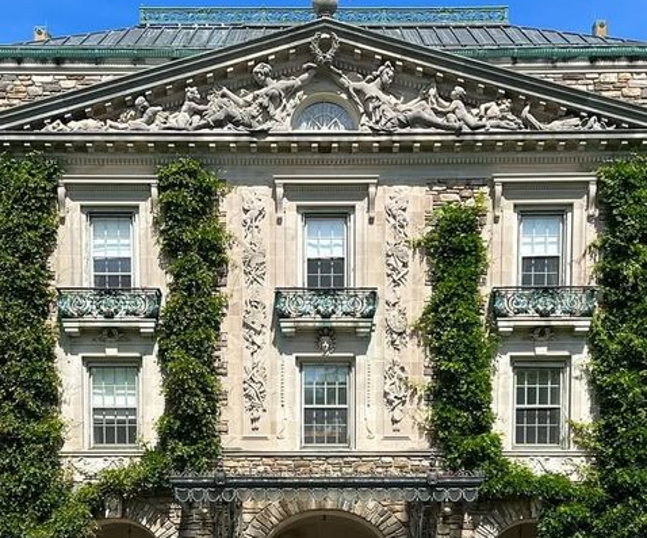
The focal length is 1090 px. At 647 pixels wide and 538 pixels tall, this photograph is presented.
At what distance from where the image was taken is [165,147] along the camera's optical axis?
82.3 feet

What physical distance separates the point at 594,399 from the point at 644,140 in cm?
594

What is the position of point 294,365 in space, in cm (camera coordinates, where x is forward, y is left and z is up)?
(2454, 66, -216)

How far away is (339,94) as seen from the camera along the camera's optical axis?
25.4m

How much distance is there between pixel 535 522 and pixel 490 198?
7338 millimetres

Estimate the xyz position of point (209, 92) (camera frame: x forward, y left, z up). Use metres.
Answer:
(25.38, 2.63, 4.04)

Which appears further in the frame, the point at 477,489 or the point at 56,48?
the point at 56,48

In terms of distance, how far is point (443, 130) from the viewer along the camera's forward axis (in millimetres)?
24998

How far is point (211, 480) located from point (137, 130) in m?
8.24

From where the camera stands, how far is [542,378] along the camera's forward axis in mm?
24558

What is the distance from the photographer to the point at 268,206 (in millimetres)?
25178

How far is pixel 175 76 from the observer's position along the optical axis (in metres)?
25.2

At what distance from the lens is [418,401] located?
24.3 meters

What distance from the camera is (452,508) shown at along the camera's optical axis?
23602mm

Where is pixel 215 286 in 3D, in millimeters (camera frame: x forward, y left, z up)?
(24726, 2431, -400)

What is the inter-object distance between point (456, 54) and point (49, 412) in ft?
40.2

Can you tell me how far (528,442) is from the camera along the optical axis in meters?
24.3

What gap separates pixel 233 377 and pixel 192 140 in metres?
5.44

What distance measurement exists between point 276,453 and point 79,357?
4973mm
